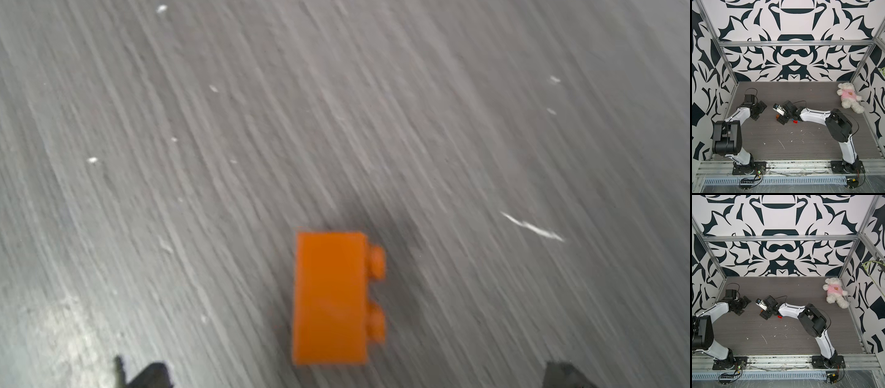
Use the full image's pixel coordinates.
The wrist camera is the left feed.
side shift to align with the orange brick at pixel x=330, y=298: 0.5 inches left
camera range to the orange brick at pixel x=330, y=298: 4.2 inches
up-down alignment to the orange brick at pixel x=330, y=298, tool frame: 0.3 inches up
